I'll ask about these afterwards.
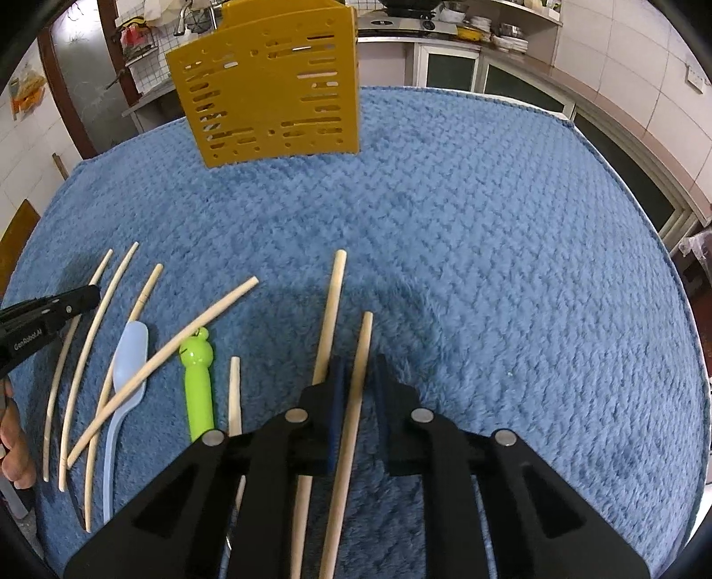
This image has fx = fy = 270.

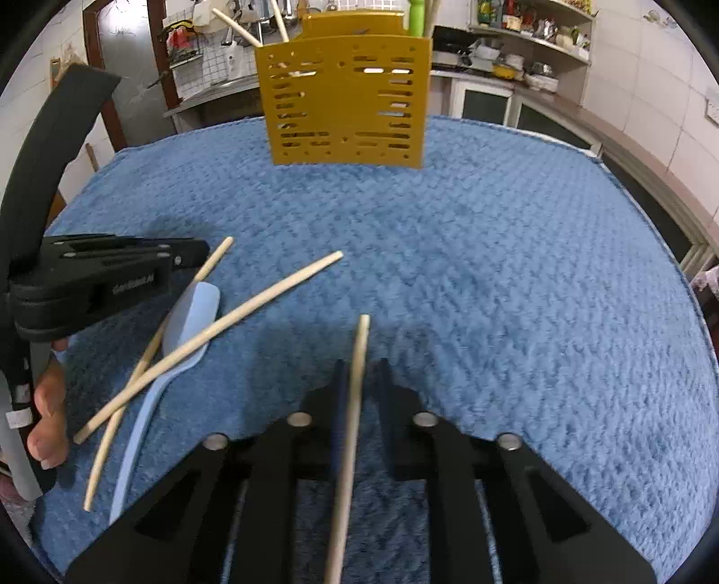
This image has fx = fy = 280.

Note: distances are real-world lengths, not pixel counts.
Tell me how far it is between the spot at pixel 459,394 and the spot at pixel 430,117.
approximately 15.3in
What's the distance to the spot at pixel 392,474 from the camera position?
approximately 2.6in
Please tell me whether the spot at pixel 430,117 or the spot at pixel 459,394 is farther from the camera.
the spot at pixel 430,117
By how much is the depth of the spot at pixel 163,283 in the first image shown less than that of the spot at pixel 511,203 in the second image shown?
2.2in
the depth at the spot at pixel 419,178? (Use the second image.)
approximately 9.0in
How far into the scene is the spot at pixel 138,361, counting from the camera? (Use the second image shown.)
approximately 5.0in
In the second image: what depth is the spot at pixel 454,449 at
approximately 2.5in
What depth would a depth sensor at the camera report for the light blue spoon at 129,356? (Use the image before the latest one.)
approximately 4.7in
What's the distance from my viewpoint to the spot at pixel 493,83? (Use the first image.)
approximately 32.0in
